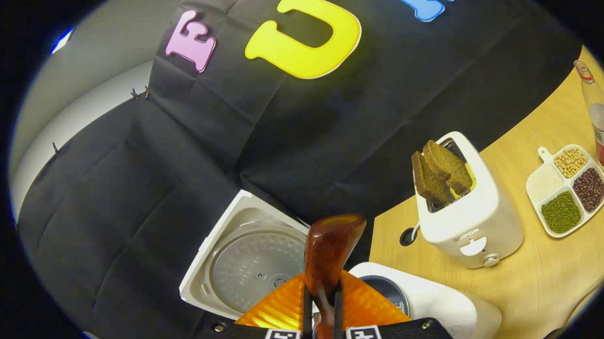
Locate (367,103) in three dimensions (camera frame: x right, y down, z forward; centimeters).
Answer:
(18.2, -21.4, 55.1)

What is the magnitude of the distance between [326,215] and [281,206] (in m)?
0.187

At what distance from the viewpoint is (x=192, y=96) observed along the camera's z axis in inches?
29.31

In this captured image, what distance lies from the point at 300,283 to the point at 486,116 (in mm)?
642

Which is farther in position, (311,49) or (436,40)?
(311,49)

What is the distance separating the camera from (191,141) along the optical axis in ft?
2.850

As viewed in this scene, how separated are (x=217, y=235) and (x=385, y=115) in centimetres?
53.4

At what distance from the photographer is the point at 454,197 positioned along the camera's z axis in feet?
0.809

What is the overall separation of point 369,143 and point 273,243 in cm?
45.5

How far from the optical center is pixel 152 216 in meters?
0.771

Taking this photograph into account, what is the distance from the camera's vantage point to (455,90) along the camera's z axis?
41.3cm

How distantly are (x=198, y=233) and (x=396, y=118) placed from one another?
0.942 m

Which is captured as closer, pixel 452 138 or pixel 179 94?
pixel 452 138

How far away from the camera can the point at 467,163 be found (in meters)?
0.249

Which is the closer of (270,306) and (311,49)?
(270,306)

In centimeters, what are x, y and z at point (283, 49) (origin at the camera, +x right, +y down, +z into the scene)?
(-6.2, -40.4, 52.9)

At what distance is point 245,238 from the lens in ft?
0.991

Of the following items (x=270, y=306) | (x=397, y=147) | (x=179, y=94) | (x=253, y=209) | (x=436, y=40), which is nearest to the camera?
(x=270, y=306)

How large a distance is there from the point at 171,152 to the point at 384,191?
992 mm

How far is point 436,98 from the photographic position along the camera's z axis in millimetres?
454

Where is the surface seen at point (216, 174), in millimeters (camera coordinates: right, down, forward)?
(-390, 21, 906)

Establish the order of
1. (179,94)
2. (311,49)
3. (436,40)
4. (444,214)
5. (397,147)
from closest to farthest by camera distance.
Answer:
(444,214) → (436,40) → (311,49) → (397,147) → (179,94)

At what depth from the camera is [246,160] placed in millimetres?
811
